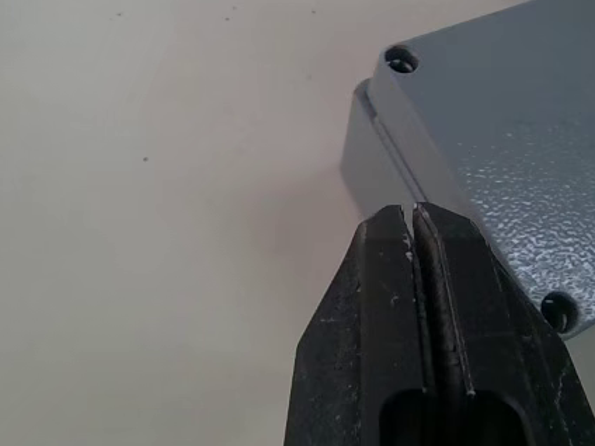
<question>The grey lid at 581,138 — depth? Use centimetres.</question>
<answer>Somewhere near 10.9 centimetres.</answer>
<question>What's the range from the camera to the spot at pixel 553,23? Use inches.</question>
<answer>Roughly 4.7 inches.</answer>
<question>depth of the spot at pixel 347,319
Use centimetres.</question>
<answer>Looks like 6.8 centimetres.</answer>
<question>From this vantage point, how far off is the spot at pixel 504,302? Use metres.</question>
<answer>That's 0.066 metres.</answer>
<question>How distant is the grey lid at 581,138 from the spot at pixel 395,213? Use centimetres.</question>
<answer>Roughly 4.6 centimetres.</answer>
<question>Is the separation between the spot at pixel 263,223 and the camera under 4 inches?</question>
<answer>No</answer>
